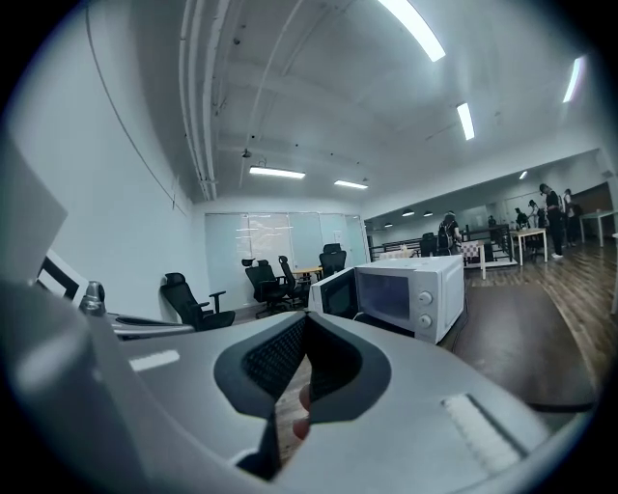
What depth does the camera see the spot at column 278, row 124 at?
A. 2.46 m B. 1.60 m C. 3.78 m
A.
So how far is the spot at column 278, row 124 from the spot at column 253, row 278?
A. 3.13 m B. 1.49 m
A.
What's the distance from my viewpoint to the spot at column 213, row 302?
A. 5.55 m B. 0.76 m C. 1.47 m D. 2.86 m
D.
Between the spot at column 252, row 218 and the spot at column 344, row 232, how much farther out is the latter?
A. 2.27 m B. 1.36 m
B.
Relative to the camera, is the spot at column 253, row 278 farther off than the spot at column 438, row 214?
A. Yes B. No
B.
